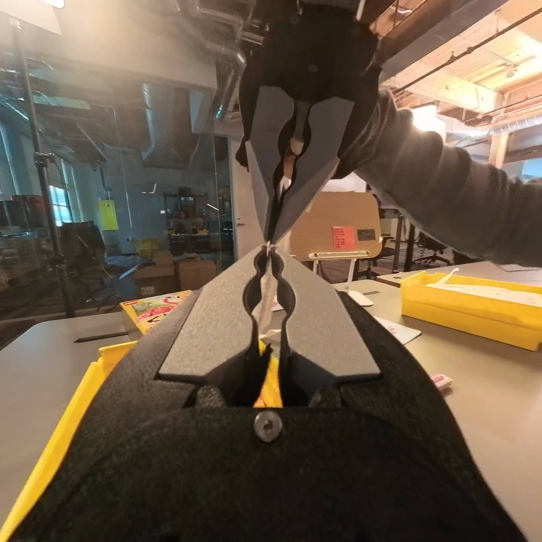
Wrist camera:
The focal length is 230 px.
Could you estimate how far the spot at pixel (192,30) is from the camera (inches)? 86.4
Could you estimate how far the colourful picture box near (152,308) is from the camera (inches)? 22.1
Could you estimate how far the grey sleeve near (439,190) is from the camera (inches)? 9.6
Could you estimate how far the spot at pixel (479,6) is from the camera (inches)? 71.7
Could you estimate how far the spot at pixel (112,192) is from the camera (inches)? 167.5
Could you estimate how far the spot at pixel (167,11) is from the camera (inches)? 81.2
